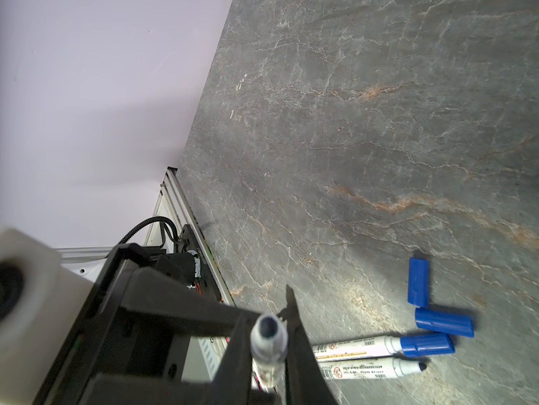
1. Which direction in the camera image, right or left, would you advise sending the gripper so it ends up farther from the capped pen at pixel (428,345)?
left
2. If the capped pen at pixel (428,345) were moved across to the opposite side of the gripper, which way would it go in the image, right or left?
left
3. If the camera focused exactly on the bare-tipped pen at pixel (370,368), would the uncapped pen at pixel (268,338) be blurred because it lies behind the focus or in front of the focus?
in front of the focus
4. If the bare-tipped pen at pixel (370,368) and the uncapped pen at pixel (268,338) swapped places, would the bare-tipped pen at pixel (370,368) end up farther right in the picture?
no
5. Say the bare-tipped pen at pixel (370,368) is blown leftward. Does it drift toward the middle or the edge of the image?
the middle
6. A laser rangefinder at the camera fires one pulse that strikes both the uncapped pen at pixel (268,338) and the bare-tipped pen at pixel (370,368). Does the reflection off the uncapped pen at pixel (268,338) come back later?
no
